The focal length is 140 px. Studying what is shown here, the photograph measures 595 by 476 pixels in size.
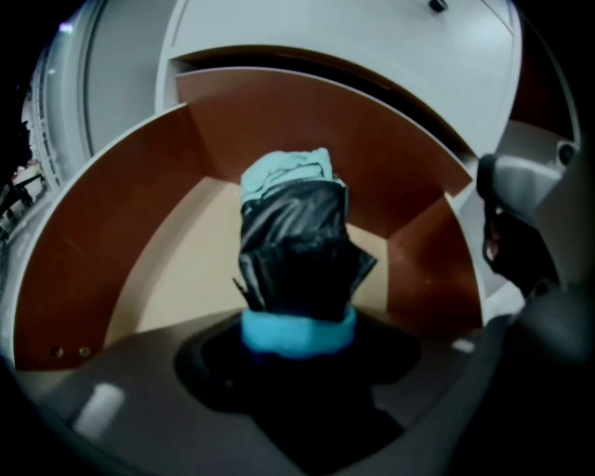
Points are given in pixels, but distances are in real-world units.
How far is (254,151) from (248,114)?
3.5cm

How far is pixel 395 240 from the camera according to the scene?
156mm

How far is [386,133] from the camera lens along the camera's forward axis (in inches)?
3.11

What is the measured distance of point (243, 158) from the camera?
5.12 inches

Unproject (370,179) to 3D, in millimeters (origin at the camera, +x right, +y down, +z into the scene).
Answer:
(67, -54, 115)

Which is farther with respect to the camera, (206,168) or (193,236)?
(206,168)

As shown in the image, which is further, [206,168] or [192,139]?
[206,168]

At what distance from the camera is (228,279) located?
0.114 meters

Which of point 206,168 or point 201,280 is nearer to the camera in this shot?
point 201,280

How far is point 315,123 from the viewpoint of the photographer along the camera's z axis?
8.9 centimetres

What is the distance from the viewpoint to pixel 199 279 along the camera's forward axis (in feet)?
0.356

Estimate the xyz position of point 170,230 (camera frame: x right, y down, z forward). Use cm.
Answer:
(-13.7, -0.8, 12.0)

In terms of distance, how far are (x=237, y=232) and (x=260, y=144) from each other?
0.289 ft

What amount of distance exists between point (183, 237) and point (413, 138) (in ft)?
0.726

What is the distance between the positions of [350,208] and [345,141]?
73mm

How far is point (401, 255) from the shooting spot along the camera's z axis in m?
0.140

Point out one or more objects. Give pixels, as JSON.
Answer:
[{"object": "umbrella", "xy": [296, 244]}, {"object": "bright blue band", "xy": [299, 330]}]

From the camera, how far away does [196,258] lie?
0.378 feet
